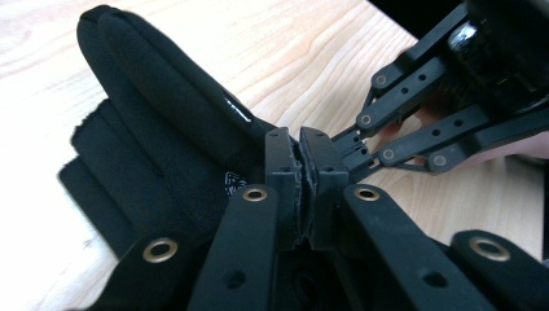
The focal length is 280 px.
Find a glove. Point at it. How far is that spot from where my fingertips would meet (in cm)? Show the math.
Where the fingertips would meet: at (299, 160), depth ≈ 11.2 cm
Glove: at (168, 139), depth ≈ 14.8 cm
Ahead = object depth − fingertip depth = 14.8 − 11.2 = 3.6 cm
Right of the fingertips ≈ -6.5 cm
Down from the fingertips ≈ -1.1 cm
Distance = √(ahead² + right² + down²) = √(3.6² + (-6.5)² + (-1.1)²) = 7.5 cm
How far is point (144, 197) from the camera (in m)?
0.128
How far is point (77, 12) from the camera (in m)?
0.182
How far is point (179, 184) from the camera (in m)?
0.137
